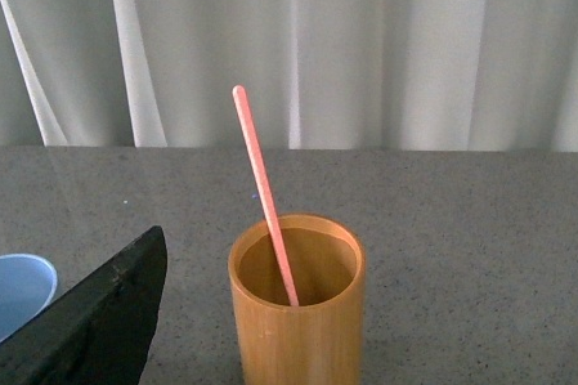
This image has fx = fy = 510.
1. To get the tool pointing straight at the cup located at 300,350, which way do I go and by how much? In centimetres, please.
2.2 left / 18.6 down
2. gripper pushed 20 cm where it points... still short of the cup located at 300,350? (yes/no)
No
